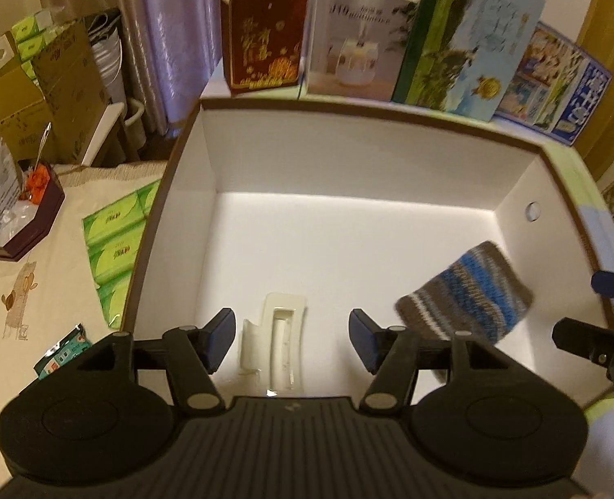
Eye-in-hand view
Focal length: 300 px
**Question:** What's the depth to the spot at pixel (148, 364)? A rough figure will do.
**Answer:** 86 mm

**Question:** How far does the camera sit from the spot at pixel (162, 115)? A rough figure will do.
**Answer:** 1322 mm

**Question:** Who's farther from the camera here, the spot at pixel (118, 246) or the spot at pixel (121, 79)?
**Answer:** the spot at pixel (121, 79)

